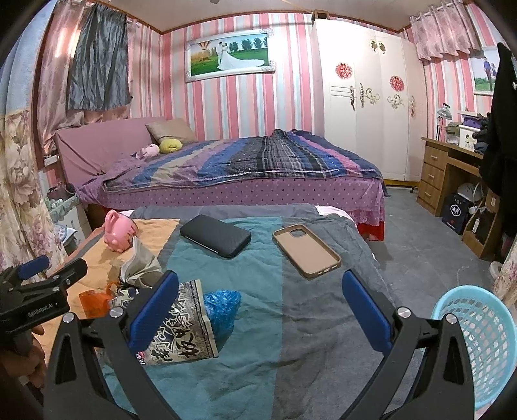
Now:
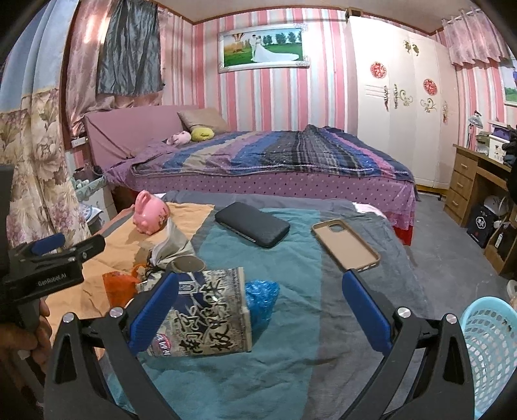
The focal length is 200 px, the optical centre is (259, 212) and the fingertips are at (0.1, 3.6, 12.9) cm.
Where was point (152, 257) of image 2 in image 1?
[122, 275]
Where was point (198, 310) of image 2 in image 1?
[164, 321]
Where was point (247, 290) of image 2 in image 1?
[207, 300]
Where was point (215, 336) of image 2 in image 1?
[181, 345]
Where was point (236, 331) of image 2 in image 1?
[200, 339]
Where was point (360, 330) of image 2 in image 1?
[323, 331]
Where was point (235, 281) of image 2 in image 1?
[194, 293]
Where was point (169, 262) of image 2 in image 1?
[137, 278]
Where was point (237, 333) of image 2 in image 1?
[201, 340]
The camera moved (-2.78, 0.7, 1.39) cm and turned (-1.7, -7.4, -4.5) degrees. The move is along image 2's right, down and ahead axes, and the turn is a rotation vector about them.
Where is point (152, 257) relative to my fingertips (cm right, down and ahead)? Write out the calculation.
In image 1: (122, 275)
Lens distortion: too large to triangulate
Depth by eye ~ 23.8 cm
Right of the camera ~ -14.5 cm
Down from the camera ~ 6.2 cm
Offset = (right, down, depth) - fingertips = (-14.5, 6.2, 23.8) - (0.1, 3.6, 12.9) = (-14.6, 2.6, 10.9) cm
Between the fingers? no
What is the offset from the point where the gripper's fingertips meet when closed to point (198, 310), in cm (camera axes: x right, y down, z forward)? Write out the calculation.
In image 1: (164, 321)
Lens distortion: too large to triangulate
Depth by eye ~ 17.7 cm
Right of the camera ~ -6.1 cm
Down from the camera ~ 9.9 cm
Offset = (right, down, depth) - fingertips = (-6.1, 9.9, 17.7) - (0.1, 3.6, 12.9) = (-6.2, 6.3, 4.8) cm
Between the fingers? no
